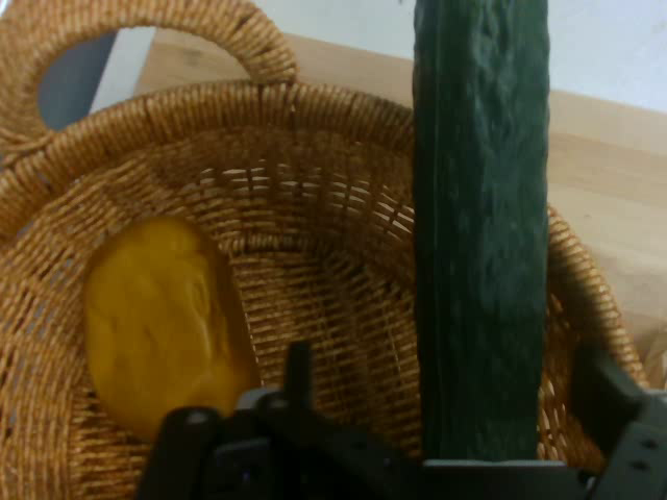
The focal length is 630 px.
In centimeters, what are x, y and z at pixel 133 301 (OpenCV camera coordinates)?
(-7.3, 1.9, 23.1)

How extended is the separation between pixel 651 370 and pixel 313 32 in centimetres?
21.3

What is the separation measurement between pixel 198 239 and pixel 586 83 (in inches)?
7.51

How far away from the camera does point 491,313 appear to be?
17.5 cm

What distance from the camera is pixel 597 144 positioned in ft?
0.937

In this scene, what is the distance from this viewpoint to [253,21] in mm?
203

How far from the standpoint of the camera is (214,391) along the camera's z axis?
22.8 centimetres

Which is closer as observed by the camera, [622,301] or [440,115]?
[440,115]

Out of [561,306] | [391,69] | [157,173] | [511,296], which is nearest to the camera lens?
[511,296]

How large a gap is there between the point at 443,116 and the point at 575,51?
158 mm

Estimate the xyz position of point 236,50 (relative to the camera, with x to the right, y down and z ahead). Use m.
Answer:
(-0.032, -0.065, 0.206)

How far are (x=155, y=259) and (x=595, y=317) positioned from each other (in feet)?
0.501

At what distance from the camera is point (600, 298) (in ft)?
0.640

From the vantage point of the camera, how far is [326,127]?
23.3 centimetres

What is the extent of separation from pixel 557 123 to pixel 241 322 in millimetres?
168

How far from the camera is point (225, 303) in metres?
0.243

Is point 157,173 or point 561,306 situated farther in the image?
point 157,173

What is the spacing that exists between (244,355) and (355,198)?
0.261 feet

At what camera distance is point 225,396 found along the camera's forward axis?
0.230m

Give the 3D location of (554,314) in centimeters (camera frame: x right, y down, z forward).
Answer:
(7.6, 2.2, 21.9)

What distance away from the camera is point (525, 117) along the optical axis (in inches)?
6.76

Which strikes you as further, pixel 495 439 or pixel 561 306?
pixel 561 306

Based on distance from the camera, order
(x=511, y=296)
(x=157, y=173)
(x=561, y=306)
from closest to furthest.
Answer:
(x=511, y=296) → (x=561, y=306) → (x=157, y=173)
